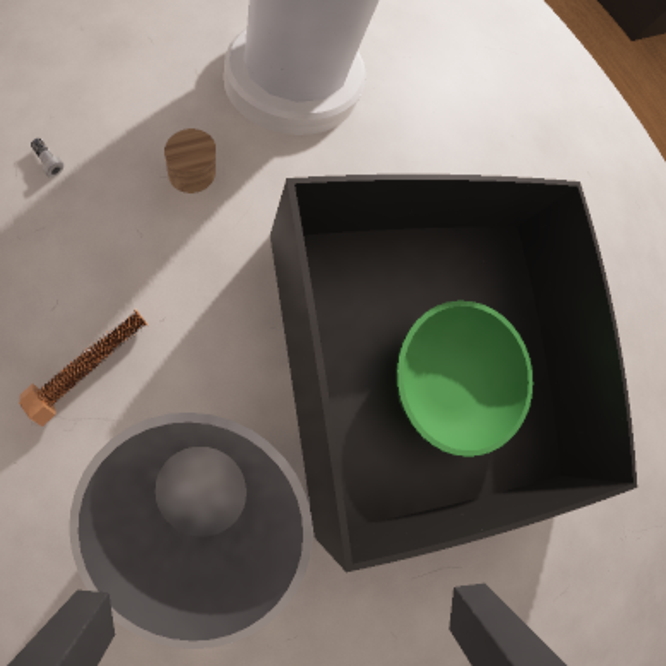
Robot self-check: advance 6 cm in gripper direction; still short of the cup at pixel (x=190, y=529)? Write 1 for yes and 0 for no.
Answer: 1
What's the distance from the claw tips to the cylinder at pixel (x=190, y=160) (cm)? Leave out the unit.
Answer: 22.8
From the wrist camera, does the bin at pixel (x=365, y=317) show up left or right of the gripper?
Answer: right
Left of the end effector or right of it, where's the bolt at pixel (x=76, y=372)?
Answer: left
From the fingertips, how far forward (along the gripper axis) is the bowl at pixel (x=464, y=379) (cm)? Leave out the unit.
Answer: 16.3
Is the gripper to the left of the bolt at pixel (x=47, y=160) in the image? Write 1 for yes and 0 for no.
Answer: 0
